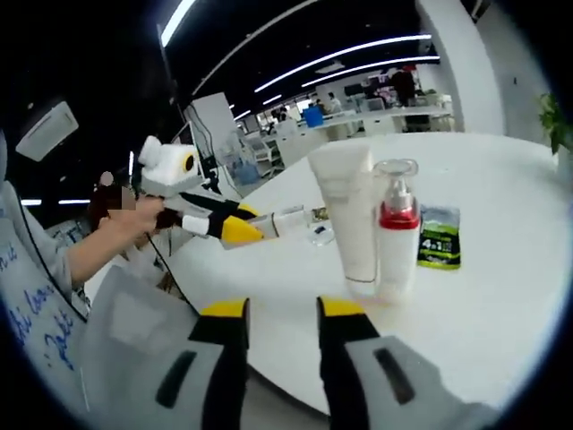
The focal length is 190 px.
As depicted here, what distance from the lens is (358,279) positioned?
20.2cm

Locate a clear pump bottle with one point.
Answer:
(397, 233)

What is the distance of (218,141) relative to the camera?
167.20 inches

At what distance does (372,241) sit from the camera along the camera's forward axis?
6.50 inches

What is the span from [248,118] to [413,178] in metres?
5.74

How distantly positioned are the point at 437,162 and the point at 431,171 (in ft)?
0.26

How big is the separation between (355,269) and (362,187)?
0.10m

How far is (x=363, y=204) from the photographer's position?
0.15 meters

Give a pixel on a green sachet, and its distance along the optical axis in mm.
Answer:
(439, 237), 224 mm

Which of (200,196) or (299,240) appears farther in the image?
(299,240)

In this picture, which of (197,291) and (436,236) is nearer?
(436,236)

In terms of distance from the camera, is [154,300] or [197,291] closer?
[154,300]

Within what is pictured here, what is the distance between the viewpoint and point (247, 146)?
3.61 meters

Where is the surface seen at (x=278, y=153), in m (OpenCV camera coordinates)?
(-0.111, -1.162, 3.493)

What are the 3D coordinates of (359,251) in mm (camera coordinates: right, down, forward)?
(76, 38, 179)

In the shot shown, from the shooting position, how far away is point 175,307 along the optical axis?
0.28 m

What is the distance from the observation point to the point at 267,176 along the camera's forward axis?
3.70 metres

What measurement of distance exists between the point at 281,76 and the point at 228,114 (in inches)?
69.86

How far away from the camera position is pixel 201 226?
0.671ft

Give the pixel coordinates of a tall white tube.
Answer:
[345,219]
